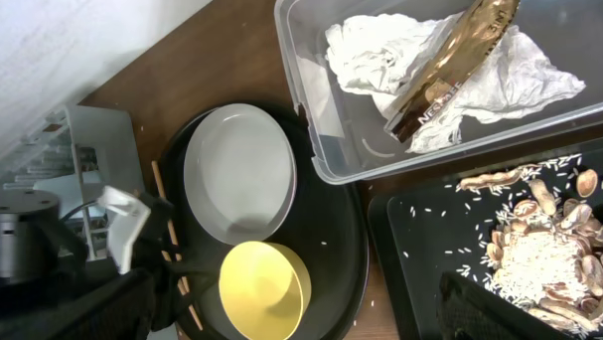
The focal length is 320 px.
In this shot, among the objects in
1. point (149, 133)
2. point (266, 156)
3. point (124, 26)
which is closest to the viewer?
point (266, 156)

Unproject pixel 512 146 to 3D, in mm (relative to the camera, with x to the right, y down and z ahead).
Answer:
(193, -21, 298)

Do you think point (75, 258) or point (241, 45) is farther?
point (241, 45)

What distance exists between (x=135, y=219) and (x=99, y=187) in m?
0.231

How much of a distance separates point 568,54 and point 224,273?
1.359 feet

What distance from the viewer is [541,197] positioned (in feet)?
0.936

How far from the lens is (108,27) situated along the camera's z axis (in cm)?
46.6

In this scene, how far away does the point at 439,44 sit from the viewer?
305mm

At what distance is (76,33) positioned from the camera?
0.460 metres

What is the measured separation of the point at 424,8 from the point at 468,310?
1.073 feet

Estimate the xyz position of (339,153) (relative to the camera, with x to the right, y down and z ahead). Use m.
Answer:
(0.037, -0.016, 0.319)

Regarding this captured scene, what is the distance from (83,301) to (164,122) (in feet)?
1.620

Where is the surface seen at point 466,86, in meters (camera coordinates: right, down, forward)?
(0.151, -0.076, 0.298)

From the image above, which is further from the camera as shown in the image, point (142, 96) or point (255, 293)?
point (142, 96)

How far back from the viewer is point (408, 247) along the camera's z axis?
340 mm

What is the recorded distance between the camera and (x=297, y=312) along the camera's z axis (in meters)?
0.381

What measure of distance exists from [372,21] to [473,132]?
14.5 centimetres

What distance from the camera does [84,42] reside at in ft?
1.582

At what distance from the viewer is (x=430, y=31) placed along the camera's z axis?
1.027ft

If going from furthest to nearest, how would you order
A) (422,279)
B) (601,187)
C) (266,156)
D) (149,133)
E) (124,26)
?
(149,133)
(124,26)
(266,156)
(422,279)
(601,187)

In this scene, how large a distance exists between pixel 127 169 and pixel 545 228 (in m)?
0.557

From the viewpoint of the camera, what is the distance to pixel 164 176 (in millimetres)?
497

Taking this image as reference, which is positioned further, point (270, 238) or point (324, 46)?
point (270, 238)
